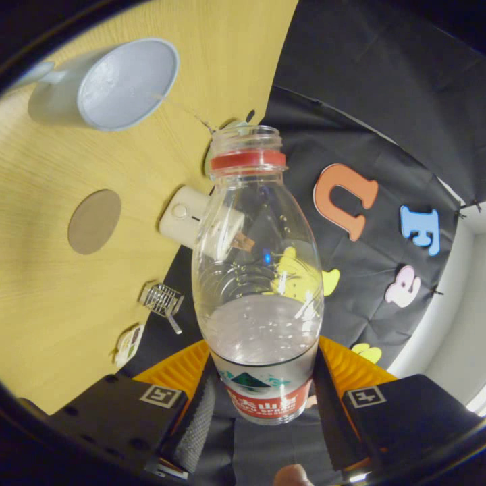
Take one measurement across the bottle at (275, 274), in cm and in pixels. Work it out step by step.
Physical size ≈ 6.2 cm
Endpoints: (191, 271), (324, 276)
Size in pixels = √((324 - 191)² + (276 - 271)²) = 133 px
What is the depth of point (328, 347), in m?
0.119
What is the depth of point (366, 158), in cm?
93.2
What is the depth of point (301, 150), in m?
0.851
